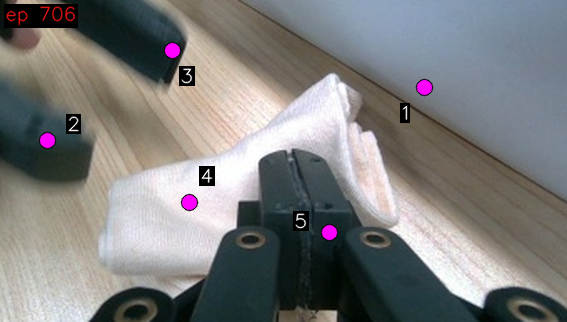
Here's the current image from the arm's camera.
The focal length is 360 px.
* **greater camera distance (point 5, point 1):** Point 1
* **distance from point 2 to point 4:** 4.2 cm
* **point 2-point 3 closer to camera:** Point 2
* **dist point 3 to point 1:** 8.8 cm
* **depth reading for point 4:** 10.2 cm
